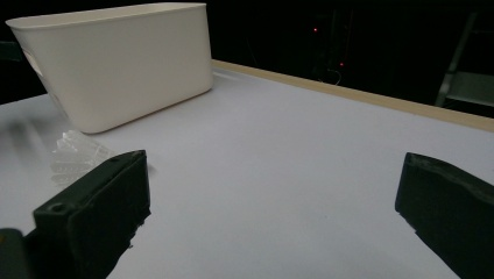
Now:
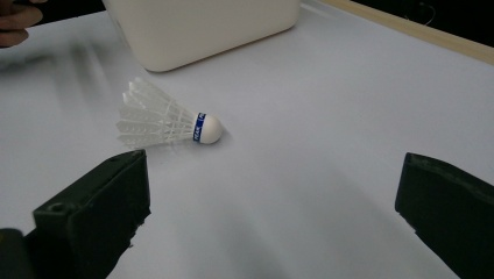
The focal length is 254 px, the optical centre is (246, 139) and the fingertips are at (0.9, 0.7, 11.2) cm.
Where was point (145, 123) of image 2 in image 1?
[77, 163]
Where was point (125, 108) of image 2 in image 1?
[58, 152]
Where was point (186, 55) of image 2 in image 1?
[118, 116]
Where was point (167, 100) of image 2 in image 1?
[96, 144]
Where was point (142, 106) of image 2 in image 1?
[74, 149]
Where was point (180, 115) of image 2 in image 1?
[108, 155]
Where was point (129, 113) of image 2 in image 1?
[63, 156]
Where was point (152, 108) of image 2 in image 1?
[83, 151]
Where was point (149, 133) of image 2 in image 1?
[81, 171]
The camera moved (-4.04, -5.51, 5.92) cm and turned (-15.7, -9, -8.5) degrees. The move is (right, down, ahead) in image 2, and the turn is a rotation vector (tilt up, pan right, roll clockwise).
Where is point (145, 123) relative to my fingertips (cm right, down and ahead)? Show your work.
Match in image 1: (77, 163)
Lens distortion: small
Corrected for the turn = (77, 163) rotated by (15.7, 9, 8.5) degrees = (130, 73)
Parallax in y = 73 − 123 = -50 px
Pixels from centre = 73 − 139 = -66 px
Depth = (focal length × move down − pixels from centre × move ahead) ÷ parallax = (254 × (-5.51) − (-66) × 5.92) ÷ (-50) = (-1399.54 − (-390.72)) ÷ (-50) = -1008.82 ÷ (-50) = 20.2 cm
Right of the camera = (x − centre x) × depth ÷ focal length = (145 − 246) × 20.2 ÷ 254 = -8.0 cm
Down from the camera = (y − centre y) × depth ÷ focal length = (123 − 139) × 20.2 ÷ 254 = -1.3 cm
Offset = (right, down, depth) − fingertips = (-8.0, -1.3, 20.2) − (0.9, 0.7, 11.2) = (-8.9, -2.0, 9.0) cm
Between the fingers? no
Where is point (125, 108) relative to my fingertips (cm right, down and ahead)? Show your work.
Match in image 1: (58, 152)
Lens distortion: small
Corrected for the turn = (58, 152) rotated by (15.7, 9, 8.5) degrees = (113, 60)
Parallax in y = 60 − 108 = -48 px
Pixels from centre = 60 − 139 = -79 px
Depth = (focal length × move down − pixels from centre × move ahead) ÷ parallax = (254 × (-5.51) − (-79) × 5.92) ÷ (-48) = (-1399.54 − (-467.68)) ÷ (-48) = -931.86 ÷ (-48) = 19.4 cm
Right of the camera = (x − centre x) × depth ÷ focal length = (125 − 246) × 19.4 ÷ 254 = -9.2 cm
Down from the camera = (y − centre y) × depth ÷ focal length = (108 − 139) × 19.4 ÷ 254 = -2.4 cm
Offset = (right, down, depth) − fingertips = (-9.2, -2.4, 19.4) − (0.9, 0.7, 11.2) = (-10.1, -3.1, 8.2) cm
Between the fingers? no
